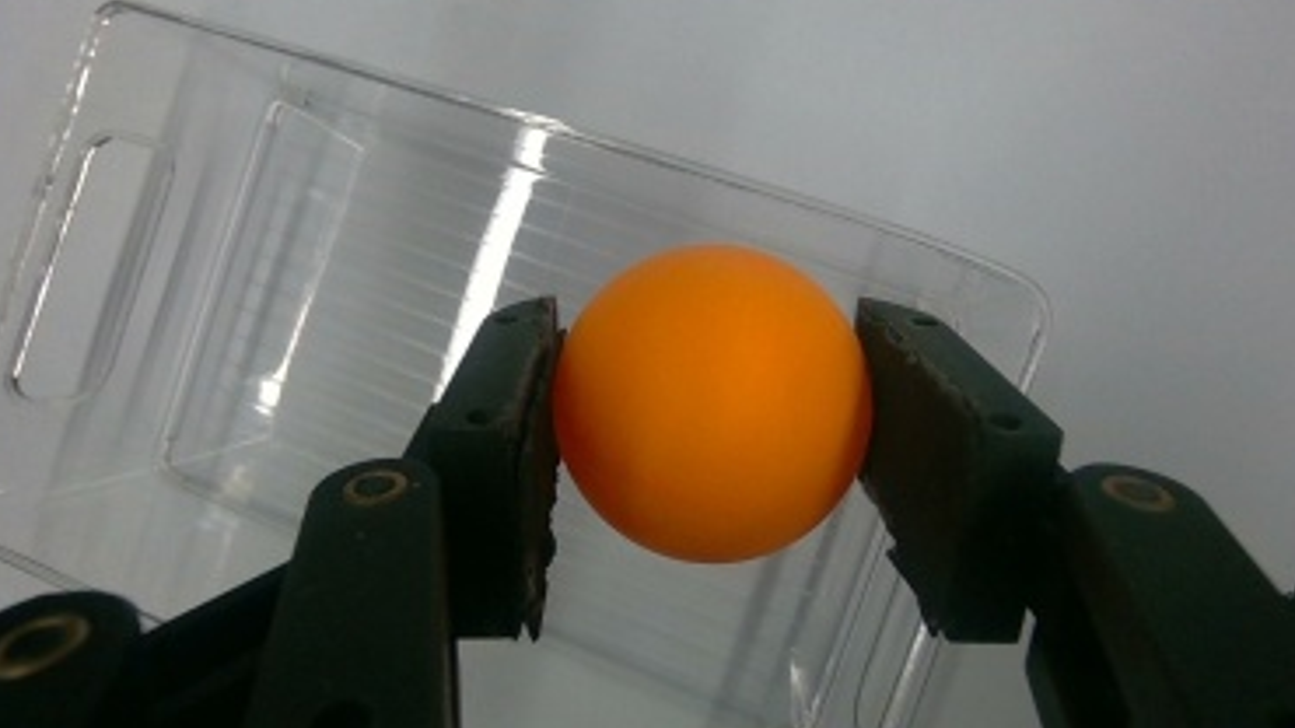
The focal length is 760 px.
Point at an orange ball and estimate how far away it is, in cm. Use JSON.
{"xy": [708, 383], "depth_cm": 7.6}
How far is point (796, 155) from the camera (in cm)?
25.6
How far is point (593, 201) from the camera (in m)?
0.265
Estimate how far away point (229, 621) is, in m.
0.059
